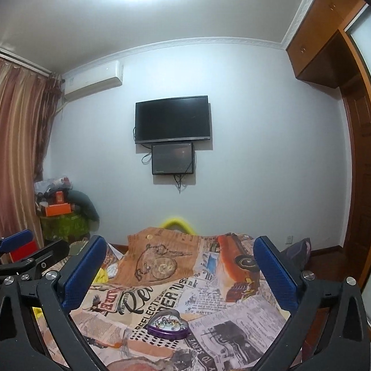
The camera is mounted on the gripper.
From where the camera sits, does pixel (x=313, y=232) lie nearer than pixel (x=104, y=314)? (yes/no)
No.
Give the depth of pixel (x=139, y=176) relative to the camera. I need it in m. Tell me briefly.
That's 1.75 metres.
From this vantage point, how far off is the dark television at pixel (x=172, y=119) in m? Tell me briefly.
Roughly 1.60 metres.
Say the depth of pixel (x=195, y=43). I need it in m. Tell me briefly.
Around 1.58 metres.
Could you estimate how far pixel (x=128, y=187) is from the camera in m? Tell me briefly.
Its depth is about 1.77 metres.
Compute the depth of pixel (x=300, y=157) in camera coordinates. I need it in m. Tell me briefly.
The camera is 1.54 metres from pixel (x=300, y=157).
